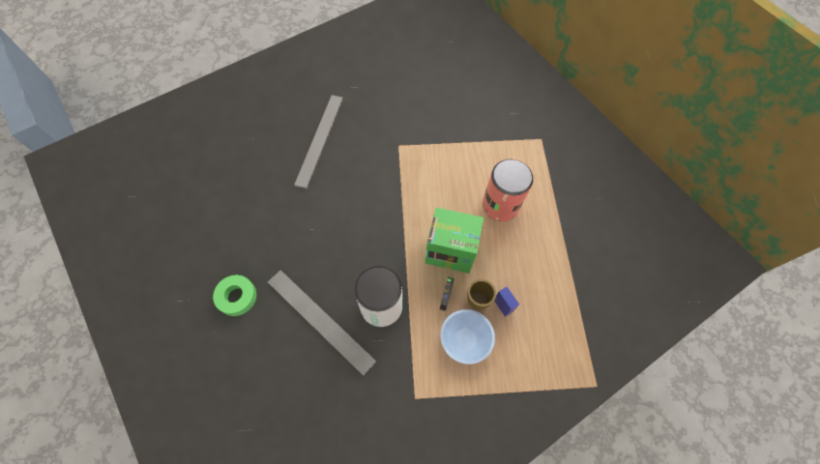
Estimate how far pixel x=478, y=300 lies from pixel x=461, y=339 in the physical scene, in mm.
77
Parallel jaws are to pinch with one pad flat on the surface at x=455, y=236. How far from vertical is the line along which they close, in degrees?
0
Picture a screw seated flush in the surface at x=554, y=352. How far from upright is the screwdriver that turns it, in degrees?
0
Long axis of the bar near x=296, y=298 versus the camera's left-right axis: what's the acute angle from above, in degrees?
42
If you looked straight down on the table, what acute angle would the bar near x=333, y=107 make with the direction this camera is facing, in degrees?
13
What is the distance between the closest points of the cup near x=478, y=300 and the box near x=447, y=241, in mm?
28
